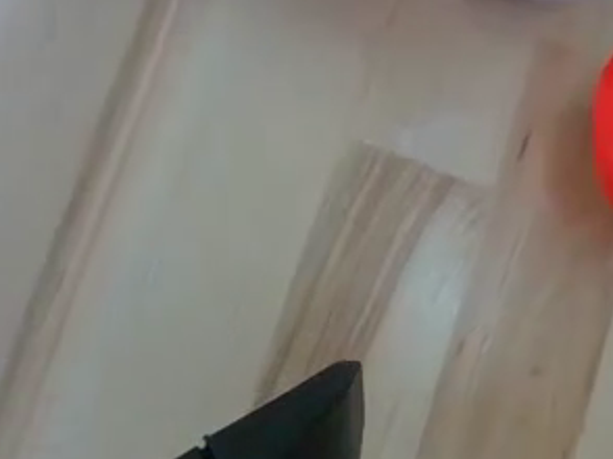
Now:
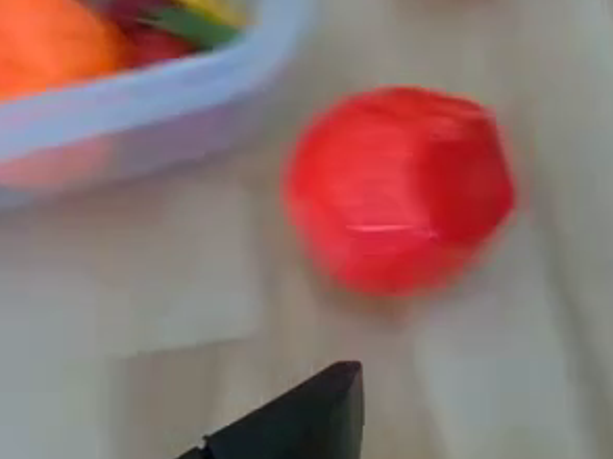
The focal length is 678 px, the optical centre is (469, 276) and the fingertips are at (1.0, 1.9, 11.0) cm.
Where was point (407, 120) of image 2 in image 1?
out of view
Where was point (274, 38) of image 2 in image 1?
out of view
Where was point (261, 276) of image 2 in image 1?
[511, 135]
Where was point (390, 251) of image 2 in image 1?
out of view
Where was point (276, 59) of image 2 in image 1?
out of view
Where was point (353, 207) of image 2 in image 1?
out of view
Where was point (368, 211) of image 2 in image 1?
out of view
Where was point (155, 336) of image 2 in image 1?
[394, 142]
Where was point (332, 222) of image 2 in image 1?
out of view
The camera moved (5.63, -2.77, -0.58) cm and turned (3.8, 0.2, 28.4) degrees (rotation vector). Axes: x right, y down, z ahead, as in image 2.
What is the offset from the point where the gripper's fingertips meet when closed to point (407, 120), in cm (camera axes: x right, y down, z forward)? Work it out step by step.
Same point in image 1: out of view, so can't triangulate
Depth ≈ 16.0 cm
Right of the camera = (x - centre x) · depth / focal length = (407 - 469) · 16.0 / 678 = -1.5 cm
Down from the camera = (y - centre y) · depth / focal length = (120 - 276) · 16.0 / 678 = -3.7 cm
From the fingertips = (right, down, depth) - fingertips = (-1.5, -3.7, 16.0) - (1.0, 1.9, 11.0) = (-2.5, -5.6, 5.0) cm
Between the fingers? no
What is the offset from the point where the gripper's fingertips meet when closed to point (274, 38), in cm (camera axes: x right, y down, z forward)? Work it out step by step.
Same point in image 1: out of view, so can't triangulate
Depth ≈ 14.4 cm
Right of the camera = (x - centre x) · depth / focal length = (274 - 469) · 14.4 / 678 = -4.1 cm
Down from the camera = (y - centre y) · depth / focal length = (38 - 276) · 14.4 / 678 = -5.1 cm
From the fingertips = (right, down, depth) - fingertips = (-4.1, -5.1, 14.4) - (1.0, 1.9, 11.0) = (-5.1, -7.0, 3.4) cm
Between the fingers? no
